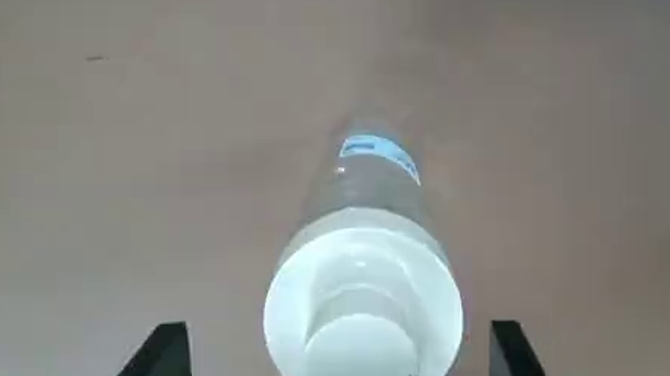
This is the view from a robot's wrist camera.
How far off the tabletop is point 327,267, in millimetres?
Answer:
Its height is 226 millimeters.
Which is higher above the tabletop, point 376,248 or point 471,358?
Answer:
Point 376,248 is higher.
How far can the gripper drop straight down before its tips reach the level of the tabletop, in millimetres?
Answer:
The drop is 236 millimeters.
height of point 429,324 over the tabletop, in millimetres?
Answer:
Its height is 228 millimeters.
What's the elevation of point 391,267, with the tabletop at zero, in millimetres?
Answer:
Its height is 228 millimeters.
